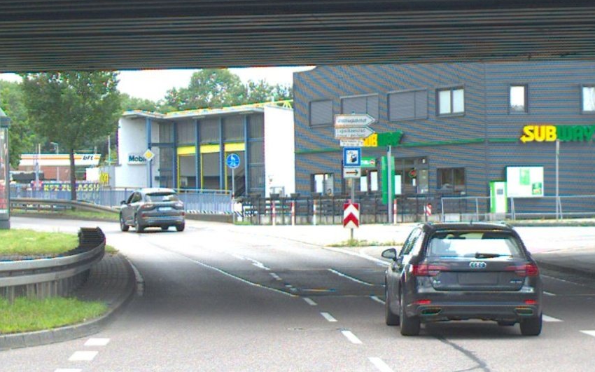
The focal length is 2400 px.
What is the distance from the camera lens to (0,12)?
44.1 m

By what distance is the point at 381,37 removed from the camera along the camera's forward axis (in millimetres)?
51066

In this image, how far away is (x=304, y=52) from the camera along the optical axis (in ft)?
184

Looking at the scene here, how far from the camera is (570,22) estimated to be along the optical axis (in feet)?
159

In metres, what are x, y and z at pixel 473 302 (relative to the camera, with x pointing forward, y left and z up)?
(28.91, -2.12, -1.40)

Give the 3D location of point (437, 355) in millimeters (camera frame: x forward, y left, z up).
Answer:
(26951, -1570, -1892)

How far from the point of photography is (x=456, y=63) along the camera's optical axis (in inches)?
2445

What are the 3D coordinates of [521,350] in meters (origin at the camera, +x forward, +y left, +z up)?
(28.08, -2.63, -1.91)

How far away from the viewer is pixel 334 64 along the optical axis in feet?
202

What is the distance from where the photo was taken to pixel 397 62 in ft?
198

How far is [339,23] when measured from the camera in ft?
157

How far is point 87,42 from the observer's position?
2021 inches
